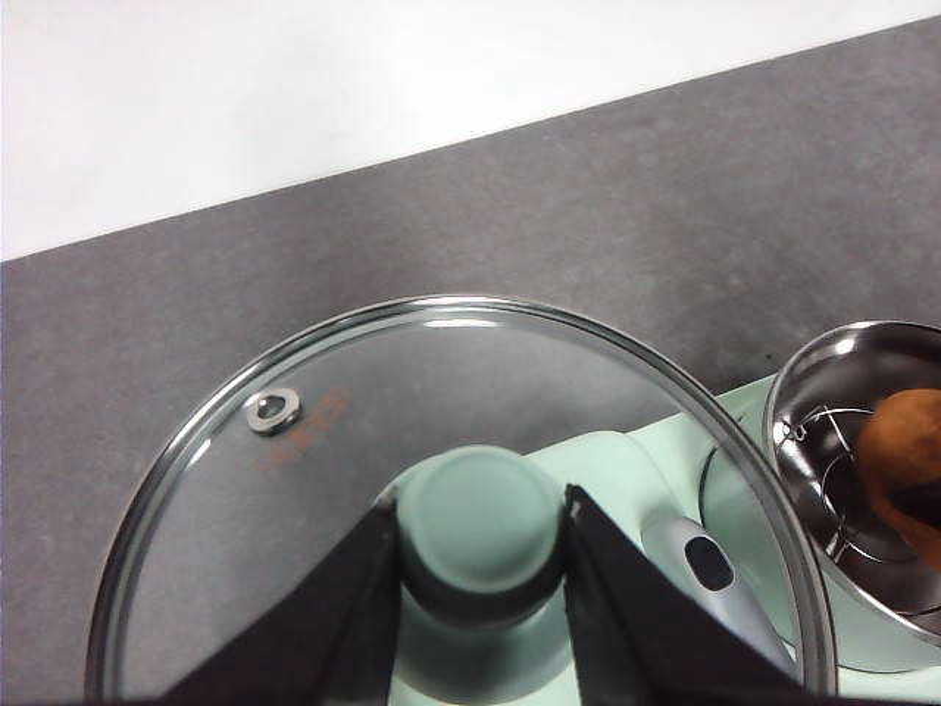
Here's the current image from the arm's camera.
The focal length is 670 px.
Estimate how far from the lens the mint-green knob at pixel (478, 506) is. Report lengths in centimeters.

I'd say 11.1 centimeters.

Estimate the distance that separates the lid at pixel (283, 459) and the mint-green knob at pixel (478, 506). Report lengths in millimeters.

Straight line: 70 millimeters.

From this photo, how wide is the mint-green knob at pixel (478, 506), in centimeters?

2.6 centimeters wide.

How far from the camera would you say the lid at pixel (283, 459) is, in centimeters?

The lid at pixel (283, 459) sits about 16.2 centimeters away.

